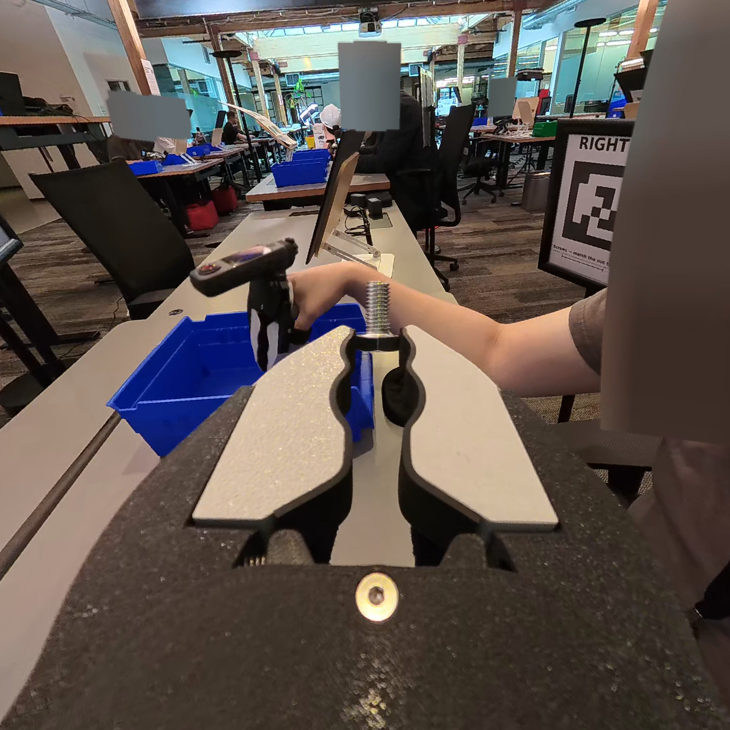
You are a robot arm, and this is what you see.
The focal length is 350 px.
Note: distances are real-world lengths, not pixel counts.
The distance of point [88, 271] from point [242, 393] is about 436 cm.
Relative to the camera, point [88, 271] sits at a depth of 345 cm.
Relative to the camera, point [529, 202] sits at a depth of 375 cm.
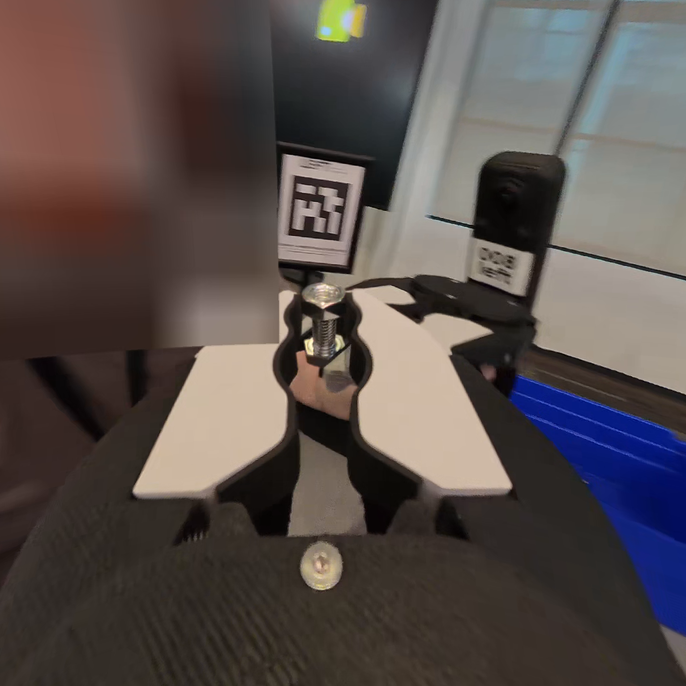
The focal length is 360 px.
The distance of point [626, 82] from point [453, 267] is about 146 cm.
Relative to the camera, point [479, 386] sits at a depth of 9 cm.
Relative to the camera, point [527, 56] sits at a depth of 223 cm.
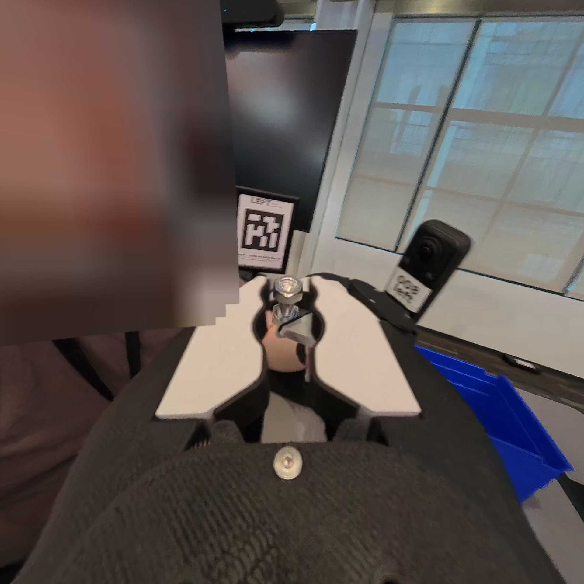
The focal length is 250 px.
The distance of point [481, 94] from point [533, 185] is about 94 cm.
Relative to the camera, point [481, 94] sits at a depth of 219 cm.
Relative to the camera, point [357, 155] sits at a depth of 267 cm.
